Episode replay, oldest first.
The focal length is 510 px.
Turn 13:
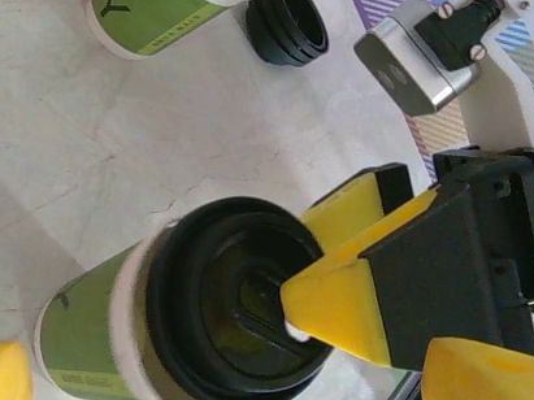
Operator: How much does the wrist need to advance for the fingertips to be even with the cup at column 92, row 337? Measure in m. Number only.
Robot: 0.089
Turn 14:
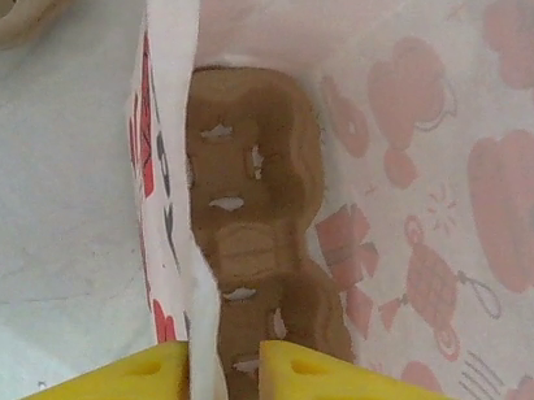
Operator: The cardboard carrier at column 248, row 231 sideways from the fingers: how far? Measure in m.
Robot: 0.016 right
